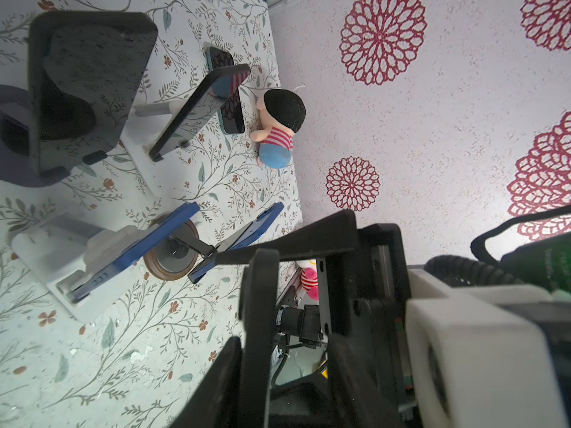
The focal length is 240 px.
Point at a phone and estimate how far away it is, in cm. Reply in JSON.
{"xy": [90, 49], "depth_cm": 13.5}
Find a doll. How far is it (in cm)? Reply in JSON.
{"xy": [281, 107], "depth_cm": 54.1}
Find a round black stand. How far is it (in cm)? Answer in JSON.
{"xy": [5, 168], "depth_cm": 21.6}
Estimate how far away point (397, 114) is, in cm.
65.2
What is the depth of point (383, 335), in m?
0.118
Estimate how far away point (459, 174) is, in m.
0.637
